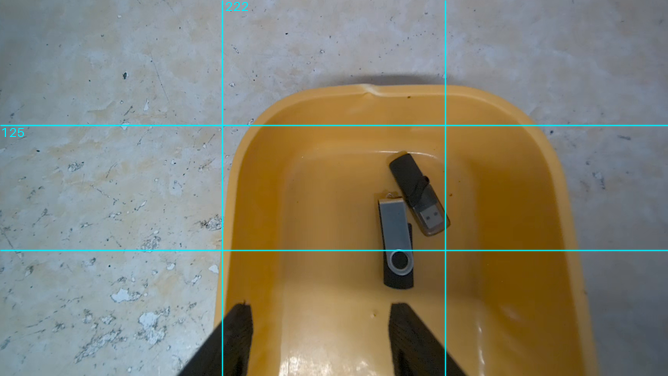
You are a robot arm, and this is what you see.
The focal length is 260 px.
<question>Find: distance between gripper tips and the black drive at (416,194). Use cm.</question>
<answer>11.4 cm.</answer>
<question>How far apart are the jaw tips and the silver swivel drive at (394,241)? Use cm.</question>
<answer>9.2 cm.</answer>
